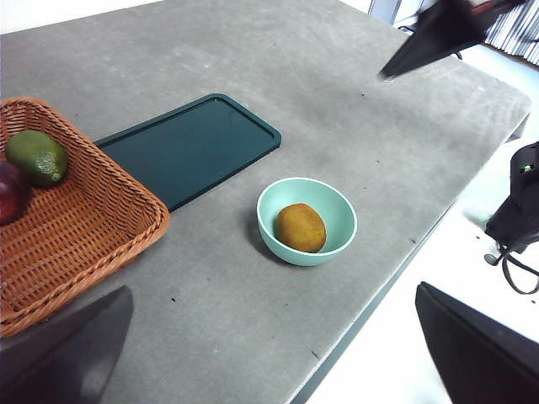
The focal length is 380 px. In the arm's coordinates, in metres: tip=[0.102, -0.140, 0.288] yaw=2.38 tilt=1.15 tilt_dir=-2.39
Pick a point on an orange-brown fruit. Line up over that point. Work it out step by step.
Orange-brown fruit: pixel (301, 228)
Spot straight below the gripper: below the picture
Offset right in the picture ≈ 0.059 m
Offset up in the picture ≈ 0.229 m
Picture right, in the arm's axes = (cos(yaw), sin(yaw)) = (cos(2.38), sin(2.38)) = (-0.724, 0.690)
Picture up, in the arm's axes = (-sin(yaw), cos(yaw)) = (-0.690, -0.724)
Move = offset right × picture right + offset up × picture up = 0.059 × (-0.724, 0.690) + 0.229 × (-0.690, -0.724) = (-0.201, -0.125) m
New position = tip + move = (0.102, -0.140) + (-0.201, -0.125) = (-0.099, -0.265) m
Length of the move = √((-0.201)² + (-0.125)²) = 0.237 m
Lined up before moving (within 0.02 m)? 0.237 ≥ 0.02, so no
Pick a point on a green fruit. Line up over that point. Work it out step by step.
Green fruit: pixel (36, 156)
Spot straight below the gripper: below the picture
Offset right in the picture ≈ -0.248 m
Offset up in the picture ≈ 0.278 m
Picture right, in the arm's axes = (cos(yaw), sin(yaw)) = (cos(2.38), sin(2.38)) = (-0.724, 0.690)
Picture up, in the arm's axes = (-sin(yaw), cos(yaw)) = (-0.690, -0.724)
Move = offset right × picture right + offset up × picture up = -0.248 × (-0.724, 0.690) + 0.278 × (-0.690, -0.724) = (-0.012, -0.372) m
New position = tip + move = (0.102, -0.140) + (-0.012, -0.372) = (0.090, -0.512) m
Length of the move = √((-0.012)² + (-0.372)²) = 0.372 m
Lined up before moving (within 0.02 m)? 0.372 ≥ 0.02, so no
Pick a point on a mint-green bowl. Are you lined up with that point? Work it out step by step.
Mint-green bowl: pixel (330, 200)
Spot straight below the gripper: below the picture
Offset right in the picture ≈ 0.100 m
Offset up in the picture ≈ 0.283 m
Picture right, in the arm's axes = (cos(yaw), sin(yaw)) = (cos(2.38), sin(2.38)) = (-0.724, 0.690)
Picture up, in the arm's axes = (-sin(yaw), cos(yaw)) = (-0.690, -0.724)
Move = offset right × picture right + offset up × picture up = 0.100 × (-0.724, 0.690) + 0.283 × (-0.690, -0.724) = (-0.268, -0.136) m
New position = tip + move = (0.102, -0.140) + (-0.268, -0.136) = (-0.166, -0.276) m
Length of the move = √((-0.268)² + (-0.136)²) = 0.301 m
Lined up (within 0.02 m)? 0.301 ≥ 0.02, so no
